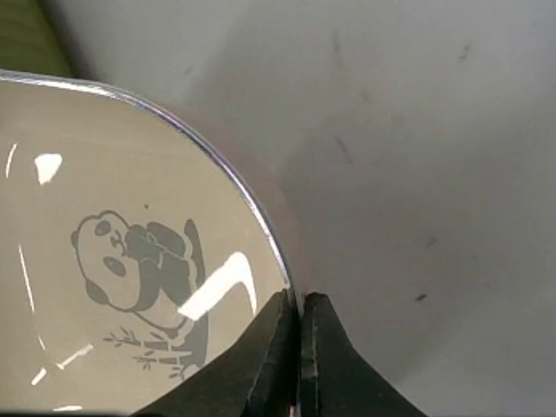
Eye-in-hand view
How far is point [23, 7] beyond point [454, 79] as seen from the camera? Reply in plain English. 146mm, approximately.
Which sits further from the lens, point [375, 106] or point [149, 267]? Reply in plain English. Point [375, 106] is further.
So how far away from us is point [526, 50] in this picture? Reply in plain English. Looks like 209mm.
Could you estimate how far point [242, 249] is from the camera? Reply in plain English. The depth is 178mm.
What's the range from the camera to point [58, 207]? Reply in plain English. Looks like 203mm.
